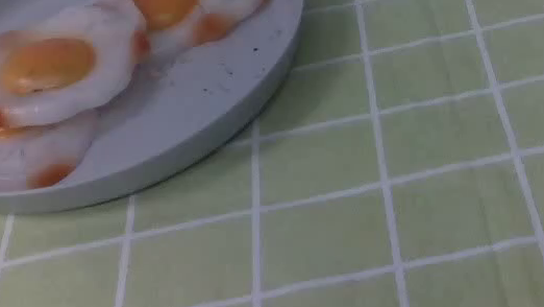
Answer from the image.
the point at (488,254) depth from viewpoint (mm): 297
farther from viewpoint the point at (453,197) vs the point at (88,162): point at (88,162)
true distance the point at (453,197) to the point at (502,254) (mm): 32
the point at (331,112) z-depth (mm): 370
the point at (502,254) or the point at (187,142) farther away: point at (187,142)
